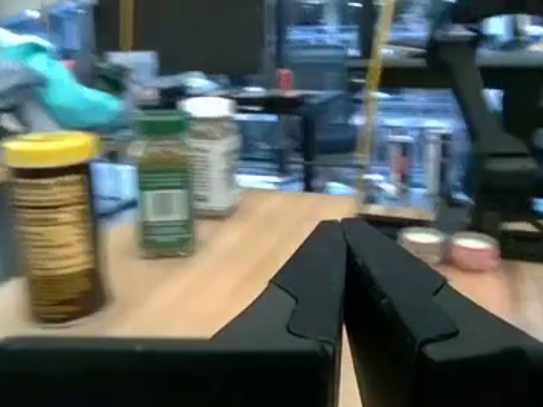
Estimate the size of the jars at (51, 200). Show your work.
True size ≈ 11.0 cm
Edge pixels: (49, 133), (57, 323)
Size in pixels = √((57 - 49)² + (323 - 133)²) = 190 px
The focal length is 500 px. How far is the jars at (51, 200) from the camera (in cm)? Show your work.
Distance = focal length × true size / size in pixels = 500 × 11.0 / 190 = 28.9 cm
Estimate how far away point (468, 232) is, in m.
0.750
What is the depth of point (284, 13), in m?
3.592
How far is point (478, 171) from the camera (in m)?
0.701
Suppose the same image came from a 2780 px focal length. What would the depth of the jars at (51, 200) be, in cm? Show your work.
Distance = focal length × true size / size in pixels = 2780 × 11.0 / 190 = 160.9 cm
